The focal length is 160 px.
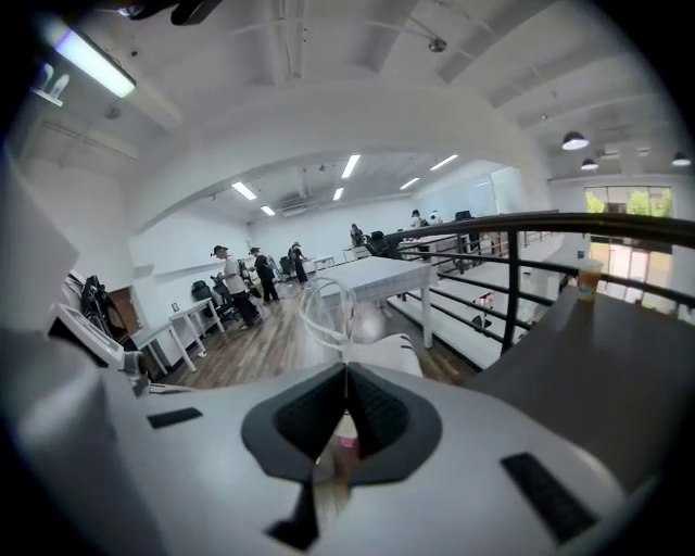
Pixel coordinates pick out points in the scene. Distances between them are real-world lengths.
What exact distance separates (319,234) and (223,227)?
10.429 feet

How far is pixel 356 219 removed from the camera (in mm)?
5712

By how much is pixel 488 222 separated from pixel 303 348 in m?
2.00

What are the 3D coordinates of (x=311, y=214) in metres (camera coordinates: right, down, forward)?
(-1.320, -2.391, 5.520)

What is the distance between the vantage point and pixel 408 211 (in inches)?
227.90

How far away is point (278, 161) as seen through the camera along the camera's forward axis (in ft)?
4.94

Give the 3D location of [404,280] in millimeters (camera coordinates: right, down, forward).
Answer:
(377, -7, 1070)

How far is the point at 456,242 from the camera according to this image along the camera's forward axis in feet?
8.65

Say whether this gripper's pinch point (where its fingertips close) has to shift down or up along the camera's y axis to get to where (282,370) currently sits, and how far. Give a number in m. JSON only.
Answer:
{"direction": "down", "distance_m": 0.835}

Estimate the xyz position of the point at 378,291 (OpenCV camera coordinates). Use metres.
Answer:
(0.193, 0.063, 1.042)

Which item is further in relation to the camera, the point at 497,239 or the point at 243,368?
the point at 497,239

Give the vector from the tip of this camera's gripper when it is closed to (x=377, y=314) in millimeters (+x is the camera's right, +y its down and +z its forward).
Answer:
(398, 387, 2063)

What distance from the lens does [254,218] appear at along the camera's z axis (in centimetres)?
532.8

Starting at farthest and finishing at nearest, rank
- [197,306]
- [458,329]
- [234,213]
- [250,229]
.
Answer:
[250,229]
[234,213]
[197,306]
[458,329]

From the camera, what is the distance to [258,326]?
8.915ft

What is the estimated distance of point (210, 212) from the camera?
3.56m

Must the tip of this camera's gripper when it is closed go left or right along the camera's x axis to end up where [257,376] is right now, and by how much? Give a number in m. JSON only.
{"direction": "left", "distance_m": 0.917}

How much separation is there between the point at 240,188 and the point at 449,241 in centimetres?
432.9

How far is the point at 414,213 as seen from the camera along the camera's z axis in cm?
446.5

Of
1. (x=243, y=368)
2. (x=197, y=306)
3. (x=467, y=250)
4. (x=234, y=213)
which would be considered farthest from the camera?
(x=234, y=213)

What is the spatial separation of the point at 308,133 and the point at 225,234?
4.30 m

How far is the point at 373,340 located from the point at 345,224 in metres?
4.88

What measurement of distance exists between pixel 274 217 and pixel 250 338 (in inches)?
180.99

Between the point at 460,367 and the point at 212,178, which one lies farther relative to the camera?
the point at 212,178

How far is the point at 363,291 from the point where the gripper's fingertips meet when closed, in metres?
0.92

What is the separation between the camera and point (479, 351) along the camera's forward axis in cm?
96.8

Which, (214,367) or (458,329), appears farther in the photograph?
(214,367)
